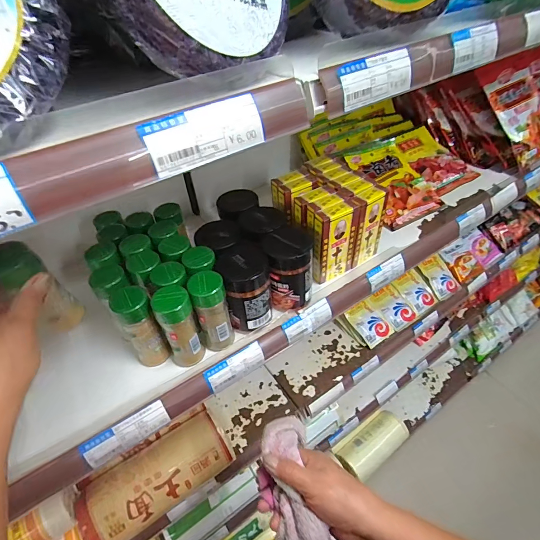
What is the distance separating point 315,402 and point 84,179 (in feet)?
2.02

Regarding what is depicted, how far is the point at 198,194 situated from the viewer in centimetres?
67.8

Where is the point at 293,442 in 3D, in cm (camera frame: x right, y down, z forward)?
(2.8, 20.5, 41.3)

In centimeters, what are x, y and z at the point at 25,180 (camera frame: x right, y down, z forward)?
(-14.2, -5.2, 20.2)

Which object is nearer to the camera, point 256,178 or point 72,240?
point 72,240

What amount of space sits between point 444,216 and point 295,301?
34.4 cm

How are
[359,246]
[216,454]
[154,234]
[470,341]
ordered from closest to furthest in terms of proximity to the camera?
1. [154,234]
2. [359,246]
3. [216,454]
4. [470,341]

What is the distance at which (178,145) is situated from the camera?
23.8 centimetres

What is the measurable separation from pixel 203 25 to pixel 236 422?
64.6cm

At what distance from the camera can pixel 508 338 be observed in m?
1.57

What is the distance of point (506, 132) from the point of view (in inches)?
27.91

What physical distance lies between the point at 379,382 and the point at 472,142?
26.83 inches

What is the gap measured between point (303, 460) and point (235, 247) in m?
0.27

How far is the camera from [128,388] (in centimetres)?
42.2

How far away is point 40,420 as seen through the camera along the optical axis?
39.4cm

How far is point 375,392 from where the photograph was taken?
1.02m

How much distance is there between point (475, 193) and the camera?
684 millimetres

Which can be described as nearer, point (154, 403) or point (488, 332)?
point (154, 403)

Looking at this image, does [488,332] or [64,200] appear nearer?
[64,200]

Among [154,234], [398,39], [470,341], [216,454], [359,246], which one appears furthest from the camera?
[470,341]

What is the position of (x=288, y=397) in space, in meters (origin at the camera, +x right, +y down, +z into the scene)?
(0.039, 0.262, 0.713)

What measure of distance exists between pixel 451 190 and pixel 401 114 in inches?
10.67

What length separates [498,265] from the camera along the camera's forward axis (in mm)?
956
